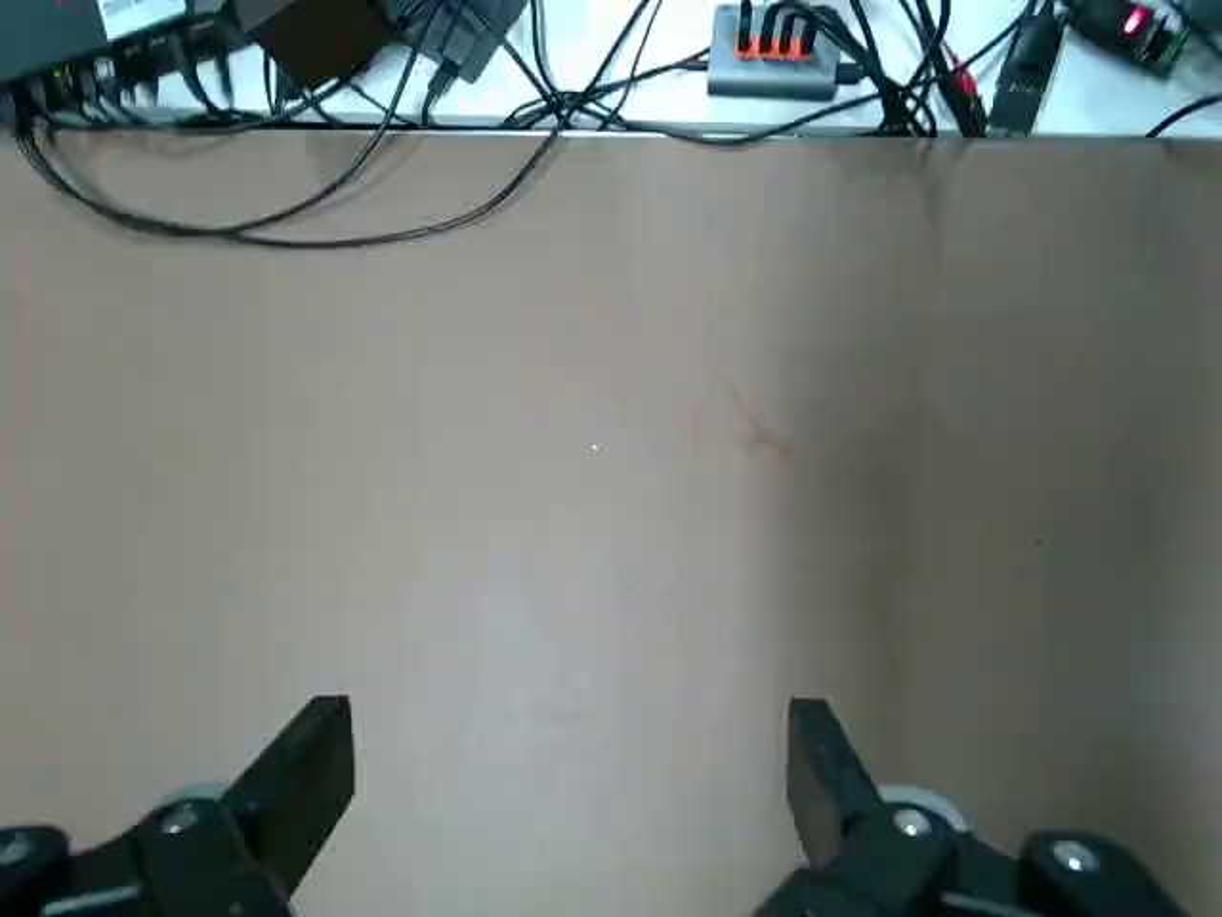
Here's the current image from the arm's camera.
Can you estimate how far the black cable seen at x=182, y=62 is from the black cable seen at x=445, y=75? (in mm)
219 millimetres
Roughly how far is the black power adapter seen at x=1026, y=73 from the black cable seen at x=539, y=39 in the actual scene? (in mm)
373 millimetres
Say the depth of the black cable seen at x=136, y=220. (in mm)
626 millimetres
